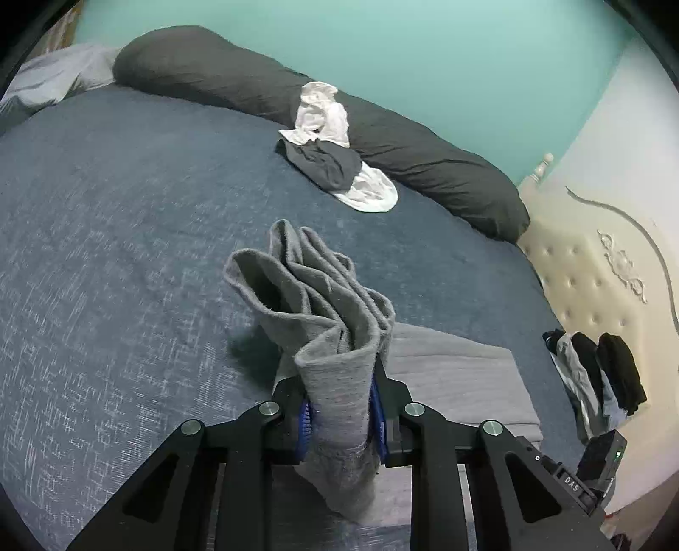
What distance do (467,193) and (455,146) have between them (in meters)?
0.326

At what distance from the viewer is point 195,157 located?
14.92 inches

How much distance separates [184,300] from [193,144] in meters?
0.381

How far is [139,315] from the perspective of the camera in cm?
18.2

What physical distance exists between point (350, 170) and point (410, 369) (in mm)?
465

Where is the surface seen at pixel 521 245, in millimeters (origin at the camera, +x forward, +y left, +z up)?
(1068, -910, 216)

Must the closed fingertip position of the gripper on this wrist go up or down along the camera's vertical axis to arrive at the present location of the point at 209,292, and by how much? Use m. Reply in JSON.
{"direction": "up", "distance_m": 0.031}

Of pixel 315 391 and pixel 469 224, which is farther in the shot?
pixel 469 224

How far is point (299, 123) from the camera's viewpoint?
659 mm

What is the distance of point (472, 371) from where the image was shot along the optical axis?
0.315 meters

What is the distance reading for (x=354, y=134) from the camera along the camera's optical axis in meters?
0.711

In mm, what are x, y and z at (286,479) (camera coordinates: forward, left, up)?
(165, 43, -153)

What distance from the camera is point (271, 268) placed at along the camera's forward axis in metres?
0.114

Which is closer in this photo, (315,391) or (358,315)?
(315,391)

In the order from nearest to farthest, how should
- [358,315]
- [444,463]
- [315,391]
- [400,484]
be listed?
1. [444,463]
2. [315,391]
3. [358,315]
4. [400,484]

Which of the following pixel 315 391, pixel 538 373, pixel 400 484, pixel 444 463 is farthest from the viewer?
pixel 538 373

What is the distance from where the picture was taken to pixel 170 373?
172 millimetres

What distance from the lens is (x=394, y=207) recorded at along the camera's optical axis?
66.9cm

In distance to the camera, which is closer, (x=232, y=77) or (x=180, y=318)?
(x=180, y=318)

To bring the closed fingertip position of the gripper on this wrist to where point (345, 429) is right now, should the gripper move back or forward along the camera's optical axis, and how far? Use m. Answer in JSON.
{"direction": "back", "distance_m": 0.051}

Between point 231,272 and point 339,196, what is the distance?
0.465 m

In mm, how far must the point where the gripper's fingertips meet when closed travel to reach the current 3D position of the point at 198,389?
132

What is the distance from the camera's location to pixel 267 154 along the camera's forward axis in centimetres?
50.9

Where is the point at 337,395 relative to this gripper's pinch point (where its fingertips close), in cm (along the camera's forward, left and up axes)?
(-5.4, 0.0, 0.2)

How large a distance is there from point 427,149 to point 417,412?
945mm

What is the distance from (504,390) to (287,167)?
585 mm

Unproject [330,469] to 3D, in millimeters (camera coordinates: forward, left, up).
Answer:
(90, 4, -76)
